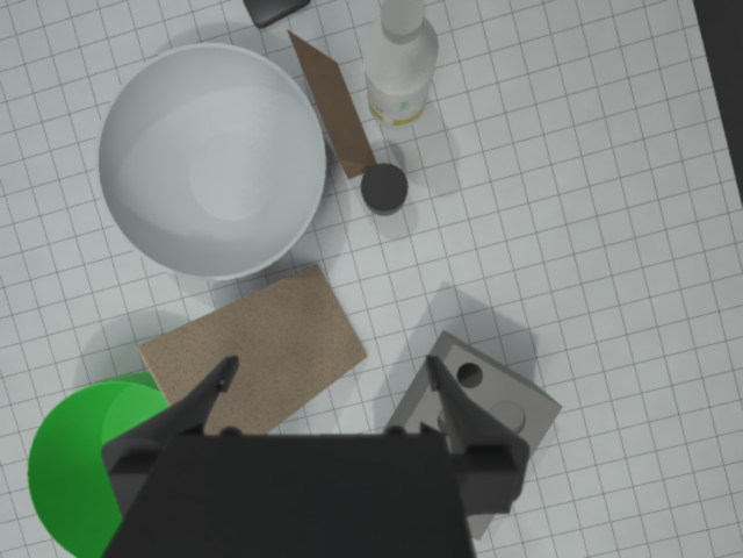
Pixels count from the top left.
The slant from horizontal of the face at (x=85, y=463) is 71 degrees.
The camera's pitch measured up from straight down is 3 degrees.
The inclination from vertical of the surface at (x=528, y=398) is 90 degrees.
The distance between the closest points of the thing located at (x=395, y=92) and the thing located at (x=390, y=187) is 5 cm.
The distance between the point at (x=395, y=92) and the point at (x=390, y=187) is 9 cm.
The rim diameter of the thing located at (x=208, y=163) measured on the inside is 22 cm.
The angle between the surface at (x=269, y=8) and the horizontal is 0 degrees.
